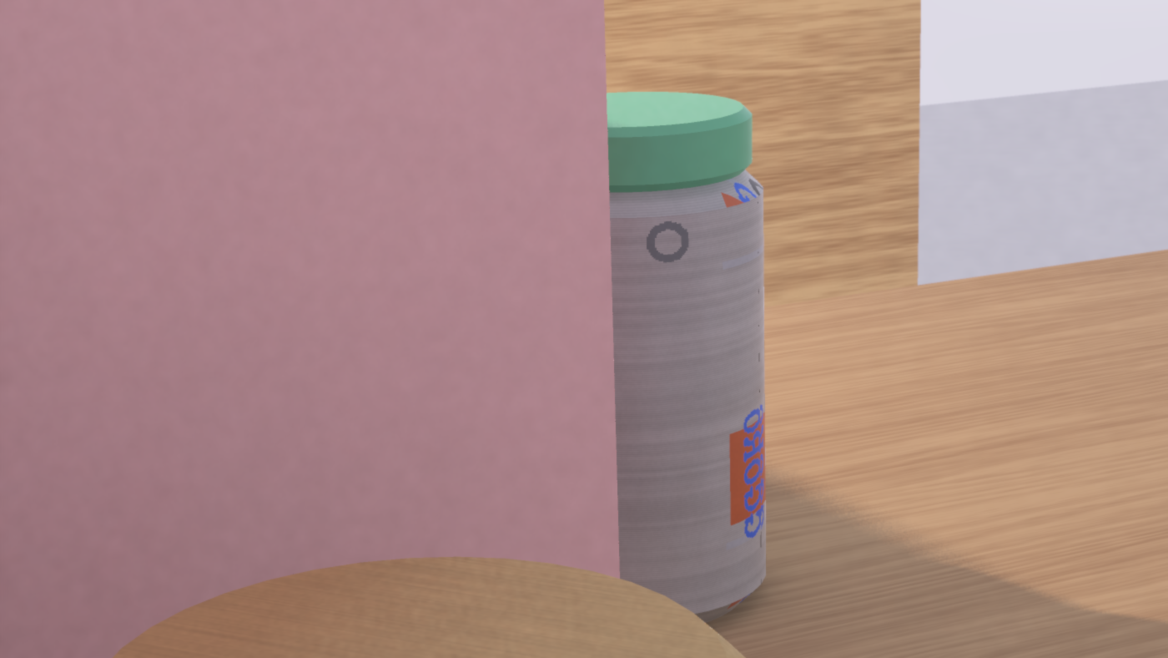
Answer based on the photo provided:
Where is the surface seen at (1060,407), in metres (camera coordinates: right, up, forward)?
(0.154, -0.025, 0.661)

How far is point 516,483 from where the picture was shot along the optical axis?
32.1cm

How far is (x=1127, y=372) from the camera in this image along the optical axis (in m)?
0.698

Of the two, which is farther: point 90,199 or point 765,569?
point 765,569

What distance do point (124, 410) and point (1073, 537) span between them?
329 mm

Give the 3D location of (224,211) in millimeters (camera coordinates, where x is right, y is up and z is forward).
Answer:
(-51, 17, 289)

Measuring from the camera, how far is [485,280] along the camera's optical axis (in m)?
0.311

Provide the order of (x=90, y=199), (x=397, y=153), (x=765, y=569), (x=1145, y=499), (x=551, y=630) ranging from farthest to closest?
(x=1145, y=499), (x=765, y=569), (x=397, y=153), (x=90, y=199), (x=551, y=630)

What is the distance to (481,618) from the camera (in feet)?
0.739

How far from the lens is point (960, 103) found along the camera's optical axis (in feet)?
19.293

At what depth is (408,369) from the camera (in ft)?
1.010

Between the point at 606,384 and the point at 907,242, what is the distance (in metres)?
0.847

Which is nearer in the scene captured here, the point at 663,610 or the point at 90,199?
the point at 663,610

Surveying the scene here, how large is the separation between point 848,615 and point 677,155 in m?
0.124

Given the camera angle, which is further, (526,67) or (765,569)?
(765,569)

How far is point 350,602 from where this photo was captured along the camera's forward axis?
23.1 centimetres

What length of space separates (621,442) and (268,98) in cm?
20.5

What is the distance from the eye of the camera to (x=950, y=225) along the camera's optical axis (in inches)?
168.72

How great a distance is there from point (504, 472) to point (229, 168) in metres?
0.067

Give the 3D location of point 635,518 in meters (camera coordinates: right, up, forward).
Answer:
(0.012, -0.044, 0.481)

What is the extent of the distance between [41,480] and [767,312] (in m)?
0.528

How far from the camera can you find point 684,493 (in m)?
0.481

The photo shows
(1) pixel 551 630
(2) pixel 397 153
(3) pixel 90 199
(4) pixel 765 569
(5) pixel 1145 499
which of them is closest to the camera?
(1) pixel 551 630
